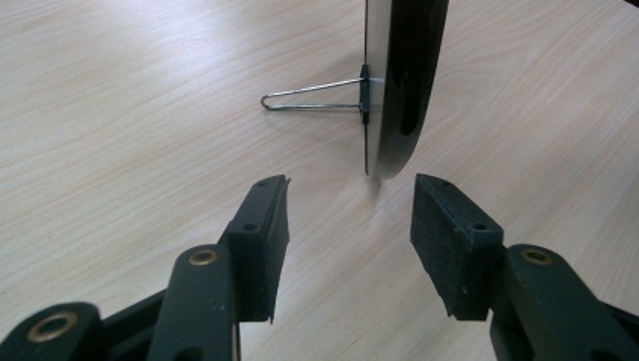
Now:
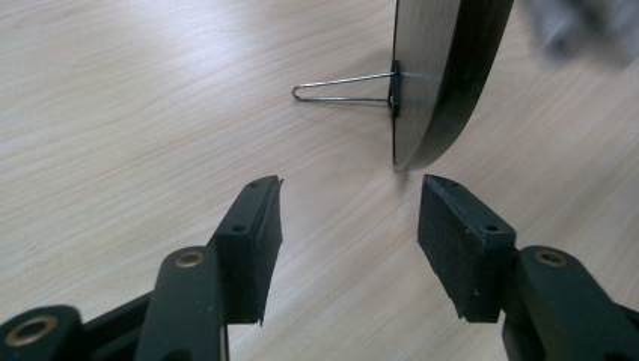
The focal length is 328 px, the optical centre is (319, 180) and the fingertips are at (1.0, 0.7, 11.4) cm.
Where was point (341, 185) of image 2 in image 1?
[312, 196]
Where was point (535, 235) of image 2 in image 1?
[515, 234]
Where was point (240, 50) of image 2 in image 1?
[210, 58]
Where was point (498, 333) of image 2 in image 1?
[486, 331]
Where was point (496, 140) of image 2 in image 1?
[471, 141]
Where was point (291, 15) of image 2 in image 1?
[264, 20]
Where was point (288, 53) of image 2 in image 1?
[259, 60]
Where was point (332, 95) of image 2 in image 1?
[302, 103]
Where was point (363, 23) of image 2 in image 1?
[335, 26]
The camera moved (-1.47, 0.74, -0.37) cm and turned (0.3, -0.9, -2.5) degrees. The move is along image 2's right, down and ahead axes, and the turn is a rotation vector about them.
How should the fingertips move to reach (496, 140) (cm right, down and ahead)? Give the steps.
In image 1: (471, 141)
Lens distortion: small
Without the rotation = (471, 141) rotated by (-0.3, 0.9, 2.5) degrees = (479, 149)
Disparity in x = 479 - 496 = -17 px
Pixels from centre = 479 - 319 = 160 px
Depth = (focal length × move right - pixels from centre × move ahead) / disparity = (328 × (-1.47) - 160 × (-0.37)) / (-17) = (-482.16 - (-59.2)) / (-17) = -422.96 / (-17) = 24.9 cm
Right of the camera = (x - centre x) × depth / focal length = (496 - 319) × 24.9 / 328 = 13.4 cm
Down from the camera = (y - centre y) × depth / focal length = (140 - 180) × 24.9 / 328 = -3.0 cm
From the fingertips = (right, down, depth) - fingertips = (13.4, -3.0, 24.9) - (1.0, 0.7, 11.4) = (12.4, -3.7, 13.5) cm
Between the fingers? no
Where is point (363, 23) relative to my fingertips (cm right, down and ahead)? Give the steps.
In image 1: (335, 26)
Lens distortion: small
Without the rotation = (335, 26) rotated by (-0.3, 0.9, 2.5) degrees = (347, 29)
Disparity in x = 347 - 363 = -16 px
Pixels from centre = 347 - 319 = 28 px
Depth = (focal length × move right - pixels from centre × move ahead) / disparity = (328 × (-1.47) - 28 × (-0.37)) / (-16) = (-482.16 - (-10.36)) / (-16) = -471.8 / (-16) = 29.5 cm
Right of the camera ≈ 4.0 cm
Down from the camera ≈ -14.3 cm
From the fingertips = (right, down, depth) - fingertips = (4.0, -14.3, 29.5) - (1.0, 0.7, 11.4) = (3.0, -15.0, 18.1) cm
Between the fingers? no
